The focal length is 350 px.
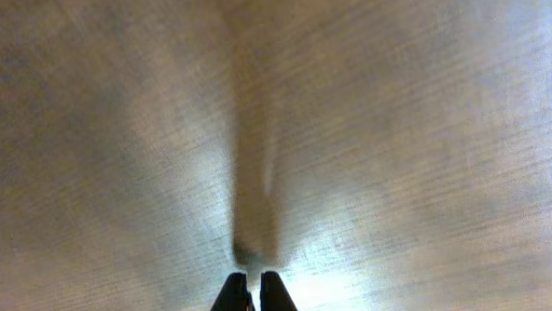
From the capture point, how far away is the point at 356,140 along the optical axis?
0.07m

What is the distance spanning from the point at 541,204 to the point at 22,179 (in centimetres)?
11.6

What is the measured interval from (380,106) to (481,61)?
0.053ft

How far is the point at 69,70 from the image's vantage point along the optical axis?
0.194 feet

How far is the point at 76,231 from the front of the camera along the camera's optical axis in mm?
91

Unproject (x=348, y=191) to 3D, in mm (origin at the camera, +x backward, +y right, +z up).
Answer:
(-76, 16, -8)

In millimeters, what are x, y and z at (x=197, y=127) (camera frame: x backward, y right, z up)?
(-66, -15, 5)

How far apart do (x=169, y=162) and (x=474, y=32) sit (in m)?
0.06

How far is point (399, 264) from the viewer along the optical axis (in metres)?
0.09

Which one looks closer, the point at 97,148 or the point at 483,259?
the point at 97,148

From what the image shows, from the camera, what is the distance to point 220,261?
0.320 feet

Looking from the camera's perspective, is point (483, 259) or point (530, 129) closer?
point (530, 129)

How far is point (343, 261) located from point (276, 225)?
23 millimetres

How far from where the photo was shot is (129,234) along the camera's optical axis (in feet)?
0.30

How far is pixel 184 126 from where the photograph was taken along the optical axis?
0.07 metres

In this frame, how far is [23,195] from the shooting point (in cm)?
8.2

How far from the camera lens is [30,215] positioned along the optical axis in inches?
3.43

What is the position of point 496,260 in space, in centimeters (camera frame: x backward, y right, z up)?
(-9.1, 5.6, -2.7)

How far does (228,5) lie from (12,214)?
0.266 feet

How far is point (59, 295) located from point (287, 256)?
86mm

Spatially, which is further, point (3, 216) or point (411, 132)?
point (3, 216)
